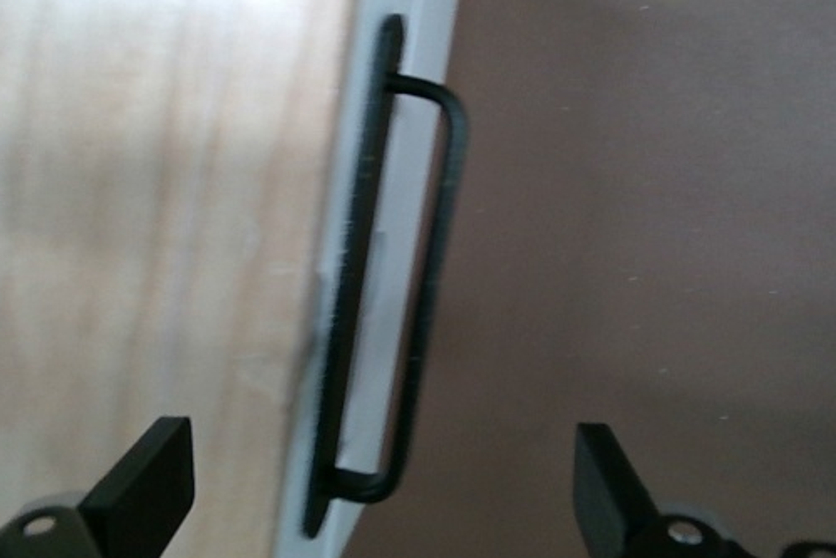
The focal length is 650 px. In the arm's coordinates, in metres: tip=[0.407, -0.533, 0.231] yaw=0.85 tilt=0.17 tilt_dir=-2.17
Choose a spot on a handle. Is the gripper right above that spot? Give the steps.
Handle: at (329, 480)
Spot straight below the gripper: (474, 274)
Offset right in the picture ≈ -0.033 m
Offset up in the picture ≈ -0.035 m
Picture right, in the arm's axes = (cos(yaw), sin(yaw)) = (cos(0.85), sin(0.85)) = (0.660, 0.751)
Picture up, in the arm's axes = (-sin(yaw), cos(yaw)) = (-0.751, 0.660)
Move = offset right · picture right + offset up · picture up = -0.033 · (0.660, 0.751) + (-0.035) · (-0.751, 0.660) = (0.005, -0.048) m
Goal = tip + move = (0.407, -0.533) + (0.005, -0.048) = (0.412, -0.581) m
Distance to move = √(0.005² + (-0.048)²) = 0.048 m
Lined up (within 0.02 m)? 0.048 ≥ 0.02, so no
